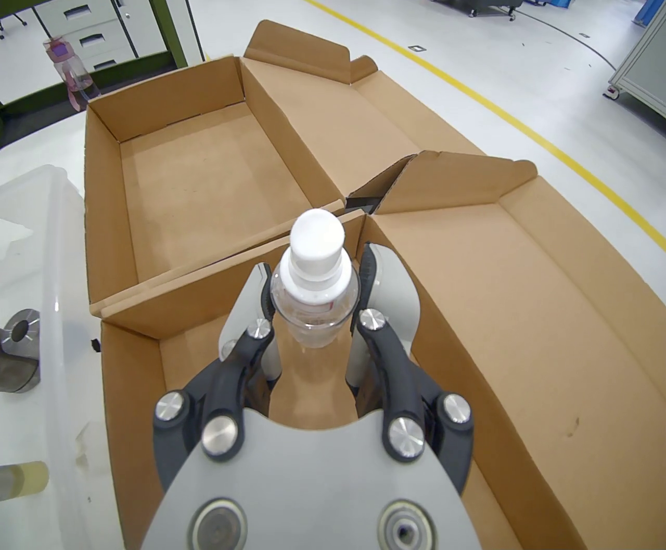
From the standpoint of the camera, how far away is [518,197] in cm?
29.4

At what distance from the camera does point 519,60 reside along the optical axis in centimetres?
186.3

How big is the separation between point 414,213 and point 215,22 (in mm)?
3095

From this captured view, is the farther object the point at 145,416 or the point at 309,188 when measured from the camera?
the point at 309,188

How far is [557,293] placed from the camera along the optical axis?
0.750 ft

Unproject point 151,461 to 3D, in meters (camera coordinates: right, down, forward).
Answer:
(-0.115, 0.131, 0.155)

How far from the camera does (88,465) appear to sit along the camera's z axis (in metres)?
0.11

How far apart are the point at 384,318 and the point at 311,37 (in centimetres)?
46.5

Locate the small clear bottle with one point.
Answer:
(317, 242)

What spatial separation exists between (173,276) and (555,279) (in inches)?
14.03

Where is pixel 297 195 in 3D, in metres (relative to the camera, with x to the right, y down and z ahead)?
(-0.035, -0.083, 0.302)

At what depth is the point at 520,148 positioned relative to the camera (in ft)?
4.17

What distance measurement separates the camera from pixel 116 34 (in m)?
1.24

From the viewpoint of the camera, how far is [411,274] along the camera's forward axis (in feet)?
0.59

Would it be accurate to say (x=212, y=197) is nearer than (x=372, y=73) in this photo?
Yes

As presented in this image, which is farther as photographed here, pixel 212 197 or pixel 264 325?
pixel 212 197

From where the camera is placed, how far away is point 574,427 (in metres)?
0.14

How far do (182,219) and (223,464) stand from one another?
0.30 meters
